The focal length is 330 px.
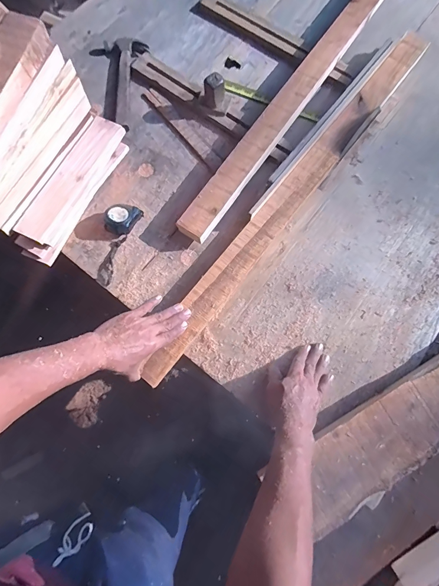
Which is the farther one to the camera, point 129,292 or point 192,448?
point 192,448

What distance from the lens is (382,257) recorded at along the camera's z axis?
0.679 meters

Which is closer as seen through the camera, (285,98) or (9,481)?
(285,98)

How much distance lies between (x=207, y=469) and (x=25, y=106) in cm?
111.2

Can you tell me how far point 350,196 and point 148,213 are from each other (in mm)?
437

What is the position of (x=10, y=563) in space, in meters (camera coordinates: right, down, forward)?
(-0.275, 0.357, 0.440)

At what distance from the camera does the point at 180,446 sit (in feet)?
3.898

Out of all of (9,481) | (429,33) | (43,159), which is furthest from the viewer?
(9,481)

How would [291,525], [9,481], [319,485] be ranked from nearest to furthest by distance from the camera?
[291,525], [319,485], [9,481]

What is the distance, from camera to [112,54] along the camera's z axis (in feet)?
2.715

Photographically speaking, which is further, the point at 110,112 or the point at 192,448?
the point at 192,448

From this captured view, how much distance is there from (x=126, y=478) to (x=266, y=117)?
47.28 inches

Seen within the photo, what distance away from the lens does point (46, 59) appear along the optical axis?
21.97 inches

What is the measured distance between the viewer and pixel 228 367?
0.610 meters

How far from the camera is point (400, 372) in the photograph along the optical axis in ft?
2.001

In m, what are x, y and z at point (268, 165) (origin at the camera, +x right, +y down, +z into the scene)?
(0.107, -0.281, 0.733)

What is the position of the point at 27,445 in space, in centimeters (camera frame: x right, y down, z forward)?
(-69.0, 54.8, 119.5)

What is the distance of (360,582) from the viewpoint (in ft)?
2.303

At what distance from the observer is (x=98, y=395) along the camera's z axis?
1.246m

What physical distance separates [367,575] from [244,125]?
101.1 cm

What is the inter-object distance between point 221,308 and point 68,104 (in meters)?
0.488

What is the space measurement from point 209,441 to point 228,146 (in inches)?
37.59

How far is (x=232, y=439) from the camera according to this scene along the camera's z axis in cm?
115.8
